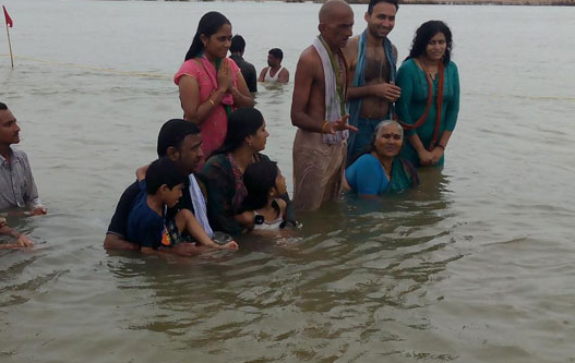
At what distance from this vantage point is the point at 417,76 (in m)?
7.49

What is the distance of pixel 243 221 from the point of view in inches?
237

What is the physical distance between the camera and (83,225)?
6660 mm

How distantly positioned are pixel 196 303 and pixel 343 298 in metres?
0.84

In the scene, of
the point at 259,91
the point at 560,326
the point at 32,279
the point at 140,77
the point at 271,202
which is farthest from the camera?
the point at 140,77

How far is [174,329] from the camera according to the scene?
4350 millimetres

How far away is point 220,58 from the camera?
21.2 feet

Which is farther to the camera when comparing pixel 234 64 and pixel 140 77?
pixel 140 77

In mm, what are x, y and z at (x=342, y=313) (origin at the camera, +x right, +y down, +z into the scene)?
(298, 722, 4595)

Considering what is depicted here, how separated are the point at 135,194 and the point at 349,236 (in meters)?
1.60

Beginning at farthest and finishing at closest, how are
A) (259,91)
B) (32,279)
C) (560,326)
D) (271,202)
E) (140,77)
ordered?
1. (140,77)
2. (259,91)
3. (271,202)
4. (32,279)
5. (560,326)

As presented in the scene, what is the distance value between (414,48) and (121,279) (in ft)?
12.2

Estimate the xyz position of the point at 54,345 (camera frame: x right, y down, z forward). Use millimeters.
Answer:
(-1167, 817, 4142)

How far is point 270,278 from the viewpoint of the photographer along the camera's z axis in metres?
5.19

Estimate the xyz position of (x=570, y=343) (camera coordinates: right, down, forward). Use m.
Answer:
(1.40, 0.81, 4.20)

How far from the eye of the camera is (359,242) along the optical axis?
6006 mm

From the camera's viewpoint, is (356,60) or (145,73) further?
(145,73)

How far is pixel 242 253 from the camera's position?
5.71 meters

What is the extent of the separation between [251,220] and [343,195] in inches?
57.4

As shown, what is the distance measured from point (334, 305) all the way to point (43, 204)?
3609 millimetres

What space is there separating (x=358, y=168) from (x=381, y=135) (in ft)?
1.18

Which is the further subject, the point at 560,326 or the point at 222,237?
the point at 222,237

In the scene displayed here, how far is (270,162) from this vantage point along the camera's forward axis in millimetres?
6068
